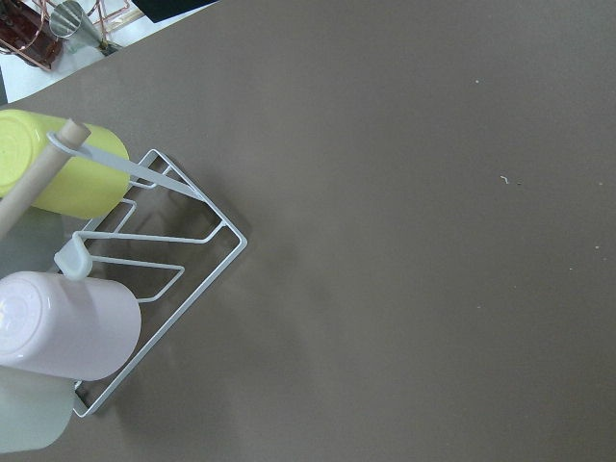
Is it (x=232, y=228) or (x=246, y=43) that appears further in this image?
(x=246, y=43)

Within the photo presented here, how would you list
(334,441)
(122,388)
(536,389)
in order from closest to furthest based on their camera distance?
(536,389), (334,441), (122,388)

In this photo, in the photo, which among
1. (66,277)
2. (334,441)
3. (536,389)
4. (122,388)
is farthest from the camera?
(122,388)

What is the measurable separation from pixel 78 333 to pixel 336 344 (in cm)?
19.7

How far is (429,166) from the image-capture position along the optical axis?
0.377m

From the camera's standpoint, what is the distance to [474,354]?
35.4 cm

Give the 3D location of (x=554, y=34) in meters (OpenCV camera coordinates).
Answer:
(0.202, -0.163, 0.365)

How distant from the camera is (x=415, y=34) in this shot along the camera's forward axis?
39.2 centimetres

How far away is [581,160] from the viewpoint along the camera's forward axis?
35.1 cm

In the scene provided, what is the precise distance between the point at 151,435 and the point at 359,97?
0.359 m

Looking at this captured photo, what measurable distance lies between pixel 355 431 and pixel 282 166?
9.31 inches

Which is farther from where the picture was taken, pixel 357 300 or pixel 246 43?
pixel 246 43

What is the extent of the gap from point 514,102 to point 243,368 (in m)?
0.322

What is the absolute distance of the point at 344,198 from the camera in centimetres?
39.1

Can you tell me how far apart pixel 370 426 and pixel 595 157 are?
27.9cm

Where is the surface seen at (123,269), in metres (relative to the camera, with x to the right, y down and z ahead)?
(-0.178, 0.035, 0.432)

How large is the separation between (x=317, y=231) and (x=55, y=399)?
9.35 inches

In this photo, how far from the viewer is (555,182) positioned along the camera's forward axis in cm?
35.3

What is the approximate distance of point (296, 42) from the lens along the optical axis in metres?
0.417

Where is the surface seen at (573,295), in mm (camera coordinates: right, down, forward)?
(203, 47, 342)

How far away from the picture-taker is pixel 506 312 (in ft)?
1.154

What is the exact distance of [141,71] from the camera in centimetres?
45.3
